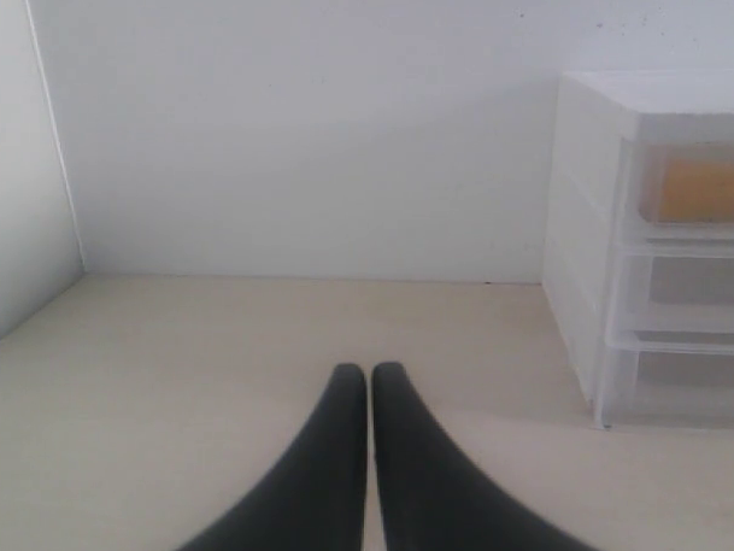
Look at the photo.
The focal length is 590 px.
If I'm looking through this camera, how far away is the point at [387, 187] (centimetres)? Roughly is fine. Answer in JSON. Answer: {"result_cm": 65}
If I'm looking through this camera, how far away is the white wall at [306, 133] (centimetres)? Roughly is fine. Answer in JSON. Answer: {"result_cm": 64}
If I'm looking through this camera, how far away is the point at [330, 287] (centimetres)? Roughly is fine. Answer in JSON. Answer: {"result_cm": 69}
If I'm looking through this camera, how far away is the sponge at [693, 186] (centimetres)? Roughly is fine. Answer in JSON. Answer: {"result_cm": 39}
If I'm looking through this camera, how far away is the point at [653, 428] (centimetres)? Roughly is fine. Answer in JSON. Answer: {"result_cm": 45}
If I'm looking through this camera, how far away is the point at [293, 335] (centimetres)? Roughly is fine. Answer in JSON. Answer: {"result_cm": 59}
